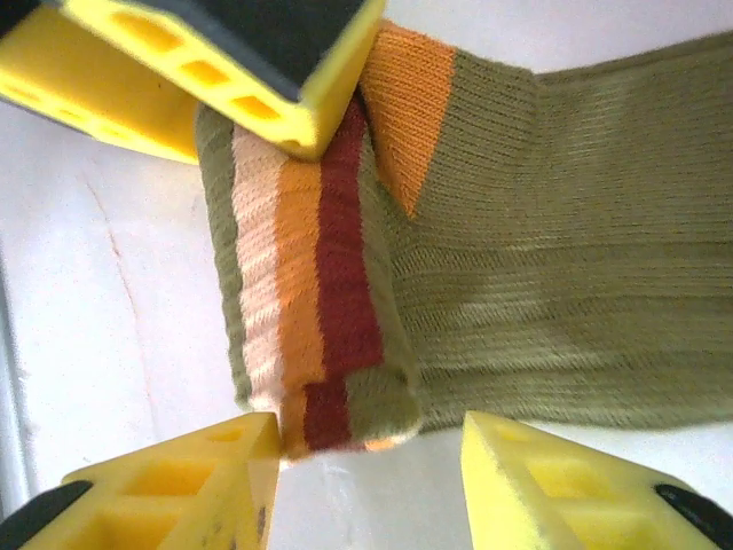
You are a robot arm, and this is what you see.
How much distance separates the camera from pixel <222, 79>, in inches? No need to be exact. 3 in
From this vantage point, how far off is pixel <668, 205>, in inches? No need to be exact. 4 in
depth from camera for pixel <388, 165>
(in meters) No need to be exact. 0.12 m
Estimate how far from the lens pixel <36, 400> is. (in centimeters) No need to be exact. 16 cm
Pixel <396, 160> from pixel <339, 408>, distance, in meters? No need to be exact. 0.06 m
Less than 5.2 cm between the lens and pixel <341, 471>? Nope
